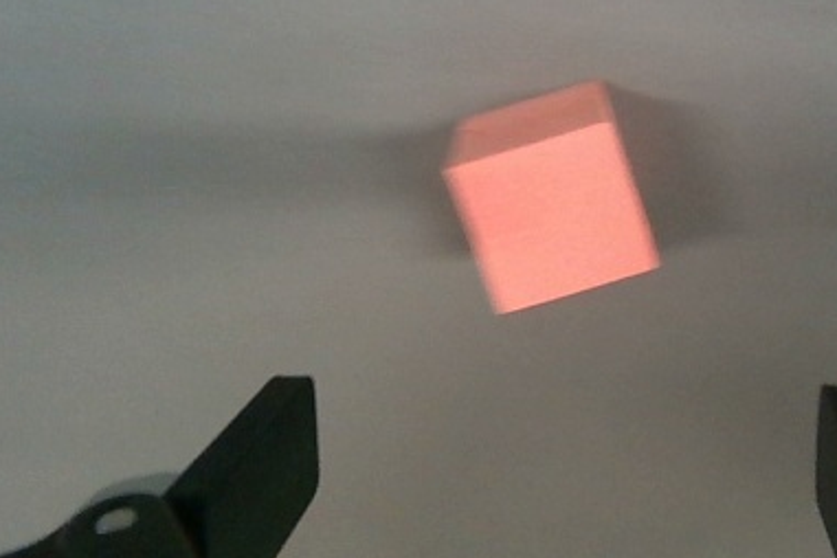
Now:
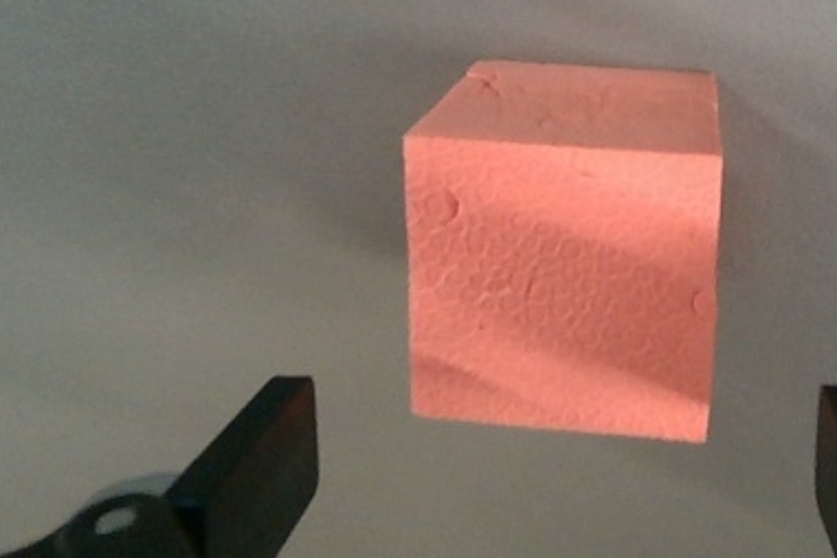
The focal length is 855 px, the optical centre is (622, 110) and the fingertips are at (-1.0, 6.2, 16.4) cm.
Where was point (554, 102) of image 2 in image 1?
[512, 125]
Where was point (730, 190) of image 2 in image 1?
[629, 143]
